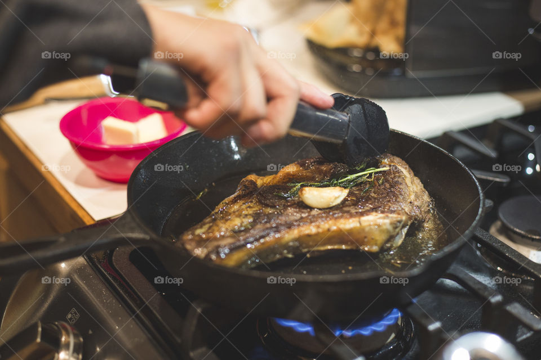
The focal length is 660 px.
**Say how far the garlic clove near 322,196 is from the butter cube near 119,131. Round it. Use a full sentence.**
Measured in 3D, the distance from the garlic clove near 322,196 to the butter cube near 119,131 is 23 cm.

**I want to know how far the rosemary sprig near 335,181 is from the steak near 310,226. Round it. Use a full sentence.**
A string stretched from the rosemary sprig near 335,181 to the steak near 310,226 would measure 7 cm.

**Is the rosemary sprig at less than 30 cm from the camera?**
No

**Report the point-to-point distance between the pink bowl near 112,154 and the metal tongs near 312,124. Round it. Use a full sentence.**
The segment joining the pink bowl near 112,154 and the metal tongs near 312,124 has a length of 22 cm.

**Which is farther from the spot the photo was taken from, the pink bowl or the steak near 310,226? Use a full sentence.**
Of the pink bowl and the steak near 310,226, the one with the larger depth is the pink bowl.

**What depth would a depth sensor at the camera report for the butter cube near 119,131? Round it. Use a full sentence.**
The estimated depth of the butter cube near 119,131 from the camera is 64 cm.

